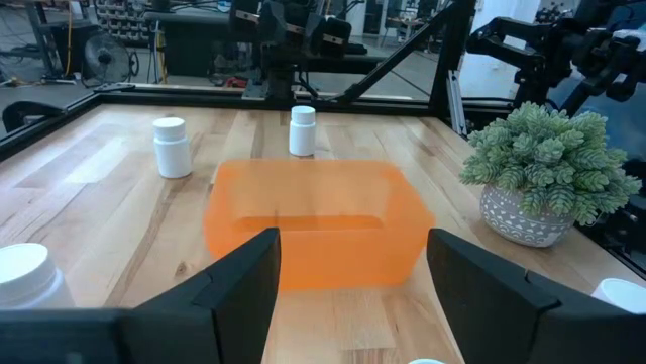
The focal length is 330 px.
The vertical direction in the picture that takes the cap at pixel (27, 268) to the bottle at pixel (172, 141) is up.
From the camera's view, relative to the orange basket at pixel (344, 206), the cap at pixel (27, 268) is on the left.
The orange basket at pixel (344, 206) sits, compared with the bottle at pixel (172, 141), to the right in the photo.
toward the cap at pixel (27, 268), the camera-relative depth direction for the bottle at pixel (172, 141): closer
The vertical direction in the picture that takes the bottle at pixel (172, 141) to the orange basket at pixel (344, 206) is down.
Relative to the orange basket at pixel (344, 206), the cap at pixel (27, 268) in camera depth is closer.
